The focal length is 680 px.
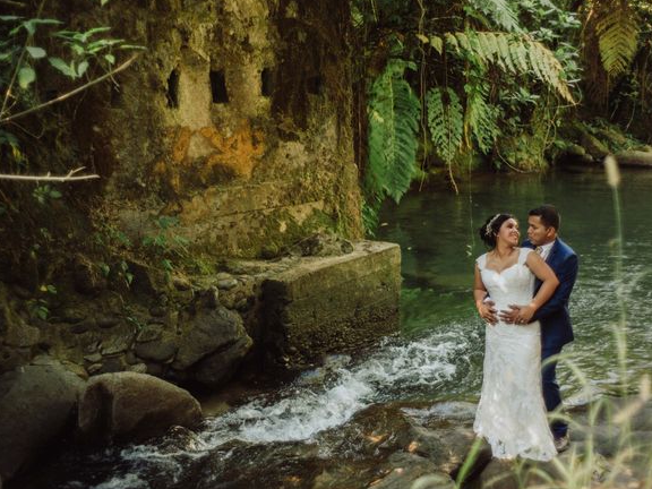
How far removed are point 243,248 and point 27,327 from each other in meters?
2.08

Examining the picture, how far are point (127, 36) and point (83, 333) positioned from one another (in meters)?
2.22

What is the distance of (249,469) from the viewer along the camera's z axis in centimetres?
454

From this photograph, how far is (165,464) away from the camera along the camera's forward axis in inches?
178

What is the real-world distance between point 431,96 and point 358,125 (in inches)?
39.4

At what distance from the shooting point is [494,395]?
4.41 metres

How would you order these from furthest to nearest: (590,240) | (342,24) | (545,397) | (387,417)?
1. (590,240)
2. (342,24)
3. (387,417)
4. (545,397)

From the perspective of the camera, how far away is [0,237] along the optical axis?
15.0ft

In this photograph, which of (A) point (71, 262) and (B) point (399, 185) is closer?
(A) point (71, 262)

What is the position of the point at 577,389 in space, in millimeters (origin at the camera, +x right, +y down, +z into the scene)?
(2223, 1284, 6040)

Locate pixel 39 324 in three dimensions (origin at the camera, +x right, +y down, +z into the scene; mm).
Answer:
(-1967, 547, 4652)

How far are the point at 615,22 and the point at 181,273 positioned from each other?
13.4 feet

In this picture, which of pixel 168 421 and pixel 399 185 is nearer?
pixel 168 421

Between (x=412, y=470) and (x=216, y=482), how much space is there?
4.11 ft

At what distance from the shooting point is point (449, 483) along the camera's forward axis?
12.9 ft

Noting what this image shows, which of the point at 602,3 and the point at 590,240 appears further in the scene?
the point at 590,240

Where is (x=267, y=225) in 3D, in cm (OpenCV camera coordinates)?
(-54, -17, 632)

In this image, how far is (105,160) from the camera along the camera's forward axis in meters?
5.07

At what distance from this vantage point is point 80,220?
4979 mm

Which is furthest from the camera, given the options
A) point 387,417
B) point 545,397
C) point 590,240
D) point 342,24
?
point 590,240

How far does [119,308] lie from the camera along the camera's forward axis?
201 inches

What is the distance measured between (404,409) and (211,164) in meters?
2.59

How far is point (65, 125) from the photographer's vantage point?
4.85 m
